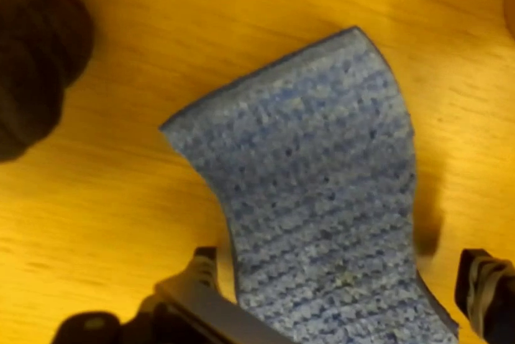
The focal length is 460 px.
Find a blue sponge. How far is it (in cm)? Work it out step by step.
Location: (319, 185)
Opposite edges: (234, 263), (416, 181)
Span in pixels = √((416 - 234)² + (263 - 181)²) = 200 px
Real span ≈ 6.2 cm
Depth = focal length · real span / span in pixels = 460 · 6.2 / 200 = 14.3 cm
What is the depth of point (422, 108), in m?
0.148
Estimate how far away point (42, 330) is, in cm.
17.4
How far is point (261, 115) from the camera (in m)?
0.126
